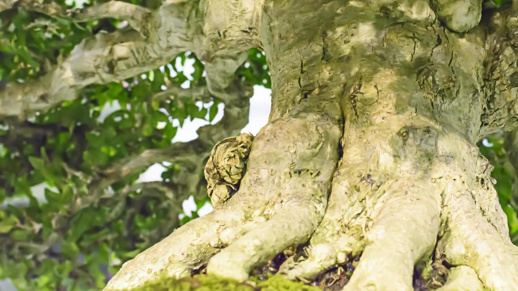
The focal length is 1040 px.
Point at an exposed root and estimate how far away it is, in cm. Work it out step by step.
Location: (266, 241)
Endpoints: (209, 272), (318, 210)
Span in the image = √((318 − 209)² + (272 − 210)²) = 125 px
Real span ≈ 6.4 cm
Depth = focal length × real span ÷ span in the image = 1040 × 6.4 ÷ 125 = 53.2 cm
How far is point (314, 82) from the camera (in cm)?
64.0
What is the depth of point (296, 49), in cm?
65.3
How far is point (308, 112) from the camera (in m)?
0.62
